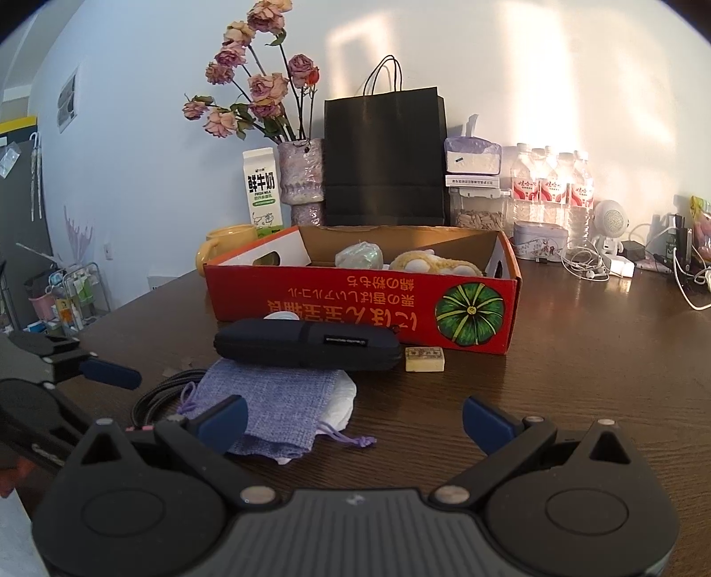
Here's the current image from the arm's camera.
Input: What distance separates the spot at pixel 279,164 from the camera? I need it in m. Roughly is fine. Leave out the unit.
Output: 0.68
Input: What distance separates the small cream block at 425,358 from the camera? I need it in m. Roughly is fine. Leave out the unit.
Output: 0.26
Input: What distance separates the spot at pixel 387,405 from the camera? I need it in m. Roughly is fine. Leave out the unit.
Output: 0.23
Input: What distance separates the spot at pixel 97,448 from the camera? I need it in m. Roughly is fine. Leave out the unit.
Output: 0.06
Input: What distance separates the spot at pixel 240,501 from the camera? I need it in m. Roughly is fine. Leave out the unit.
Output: 0.05
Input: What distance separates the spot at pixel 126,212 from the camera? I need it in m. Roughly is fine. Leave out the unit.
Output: 1.16
